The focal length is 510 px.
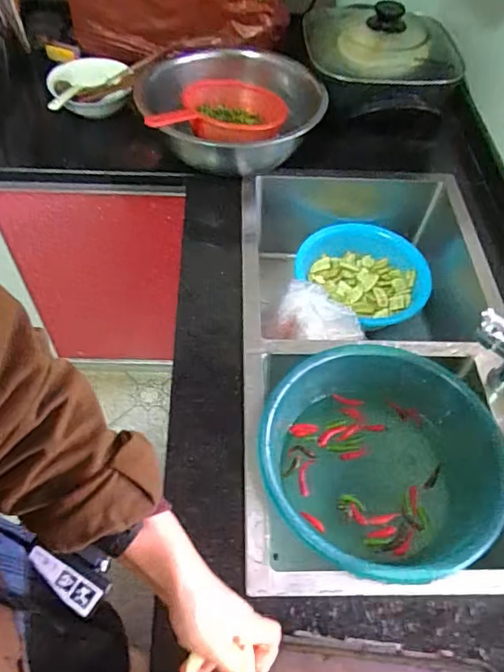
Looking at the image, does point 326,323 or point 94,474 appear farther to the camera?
point 326,323

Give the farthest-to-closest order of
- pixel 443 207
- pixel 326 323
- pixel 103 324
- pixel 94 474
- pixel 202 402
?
pixel 103 324, pixel 443 207, pixel 326 323, pixel 202 402, pixel 94 474

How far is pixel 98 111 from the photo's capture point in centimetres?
99.2

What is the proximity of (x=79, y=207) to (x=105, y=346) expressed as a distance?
0.461m

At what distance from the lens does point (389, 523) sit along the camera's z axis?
65.7 cm

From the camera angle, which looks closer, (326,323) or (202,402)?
(202,402)

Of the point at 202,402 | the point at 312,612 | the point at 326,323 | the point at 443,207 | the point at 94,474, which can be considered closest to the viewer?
the point at 94,474

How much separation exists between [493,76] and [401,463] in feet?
2.425

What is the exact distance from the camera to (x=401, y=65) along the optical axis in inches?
38.90

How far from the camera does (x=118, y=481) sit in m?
0.363

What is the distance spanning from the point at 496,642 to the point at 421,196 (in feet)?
2.566

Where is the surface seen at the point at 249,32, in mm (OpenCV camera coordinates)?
(-5, -624, 1087)

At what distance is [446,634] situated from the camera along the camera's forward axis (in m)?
0.518

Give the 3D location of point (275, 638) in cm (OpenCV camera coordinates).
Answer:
(2.0, 25.8, 42.0)

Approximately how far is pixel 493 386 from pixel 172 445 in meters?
0.452

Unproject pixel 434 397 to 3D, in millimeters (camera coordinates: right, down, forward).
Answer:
(262, 89, 729)

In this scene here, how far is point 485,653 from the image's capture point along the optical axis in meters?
0.507

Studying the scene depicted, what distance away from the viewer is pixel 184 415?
67.2 centimetres

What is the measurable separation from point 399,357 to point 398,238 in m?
0.372

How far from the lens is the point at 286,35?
1.047m

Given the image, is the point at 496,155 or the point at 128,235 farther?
the point at 128,235

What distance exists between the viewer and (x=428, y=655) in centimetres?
48.4

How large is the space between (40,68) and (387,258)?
2.846ft
